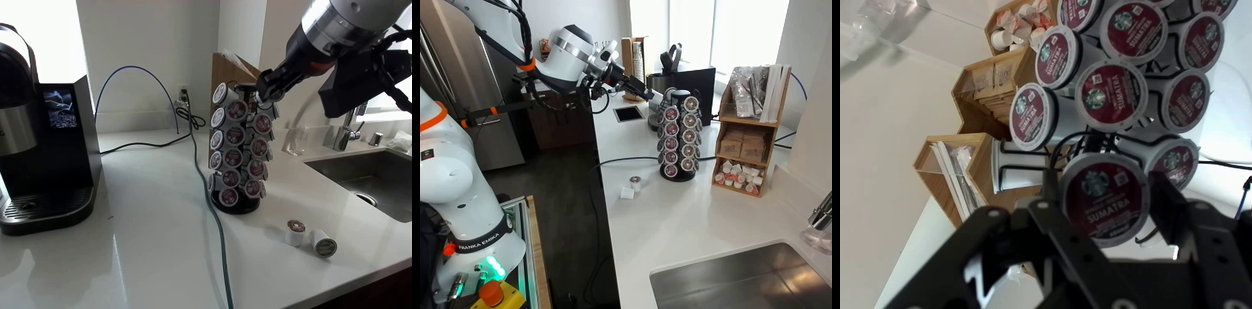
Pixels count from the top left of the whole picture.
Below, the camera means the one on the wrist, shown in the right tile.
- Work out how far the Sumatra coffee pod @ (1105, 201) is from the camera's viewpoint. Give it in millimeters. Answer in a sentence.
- The estimated depth of the Sumatra coffee pod @ (1105, 201) from the camera is 152 mm.
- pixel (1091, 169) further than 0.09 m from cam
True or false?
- true
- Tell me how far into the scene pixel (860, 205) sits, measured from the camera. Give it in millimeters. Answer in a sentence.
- Seen from the camera, pixel (860, 205) lies at a depth of 546 mm.
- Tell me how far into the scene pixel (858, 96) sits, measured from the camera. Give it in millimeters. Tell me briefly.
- Pixel (858, 96) has a depth from the camera of 597 mm.
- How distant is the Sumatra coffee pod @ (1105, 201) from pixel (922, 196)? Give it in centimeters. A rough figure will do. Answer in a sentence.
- In the real scene, pixel (922, 196) and the Sumatra coffee pod @ (1105, 201) are separated by 49 cm, point to point.
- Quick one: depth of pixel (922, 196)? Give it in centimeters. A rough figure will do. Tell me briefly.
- Pixel (922, 196) sits 57 cm from the camera.
